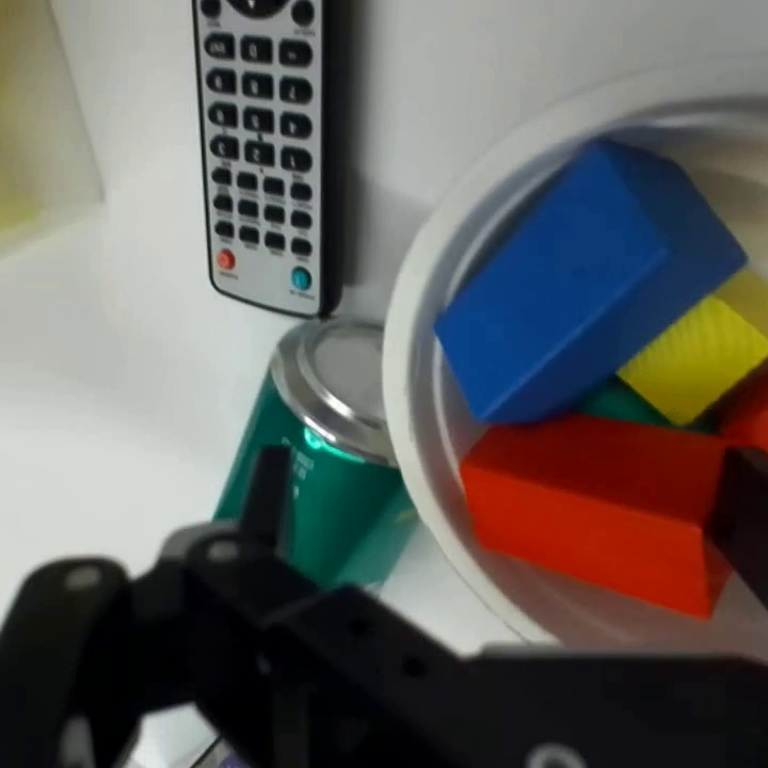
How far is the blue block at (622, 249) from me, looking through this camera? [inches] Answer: 5.8 inches, roughly.
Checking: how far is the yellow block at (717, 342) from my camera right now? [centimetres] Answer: Around 17.2 centimetres.
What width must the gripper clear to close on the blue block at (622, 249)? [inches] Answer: My estimate is 1.5 inches.
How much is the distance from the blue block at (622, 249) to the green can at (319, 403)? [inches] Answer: I get 3.8 inches.
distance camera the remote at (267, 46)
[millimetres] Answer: Roughly 217 millimetres from the viewpoint.
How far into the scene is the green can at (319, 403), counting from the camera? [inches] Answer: That's 8.5 inches.
